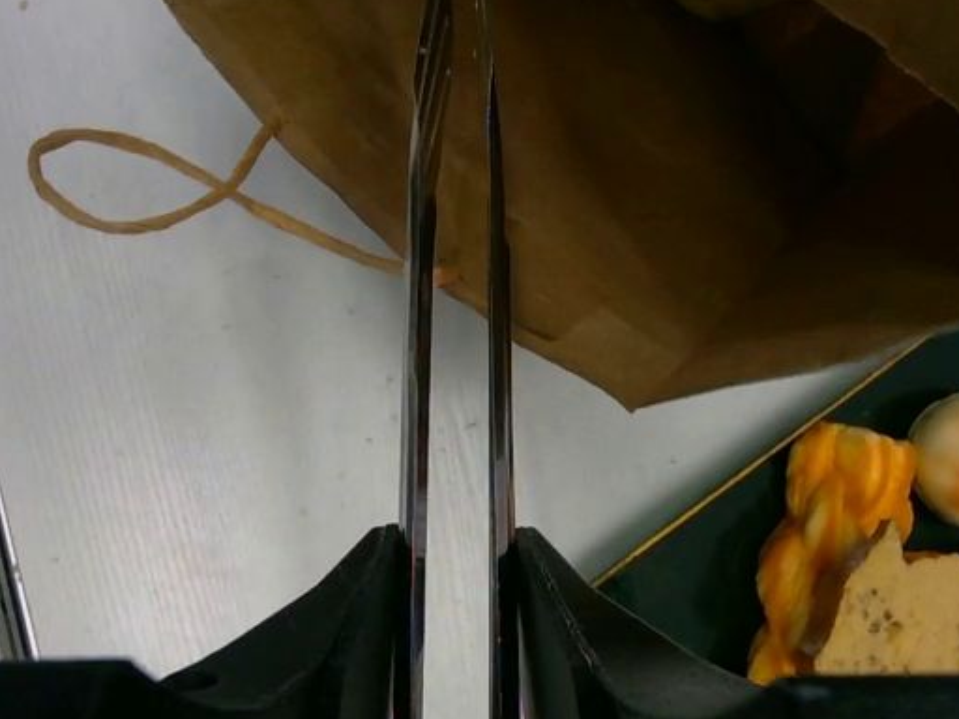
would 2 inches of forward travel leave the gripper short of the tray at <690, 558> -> Yes
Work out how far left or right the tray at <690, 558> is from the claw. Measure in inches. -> Right: 4.6 inches
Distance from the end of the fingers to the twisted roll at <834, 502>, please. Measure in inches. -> 11.1 inches
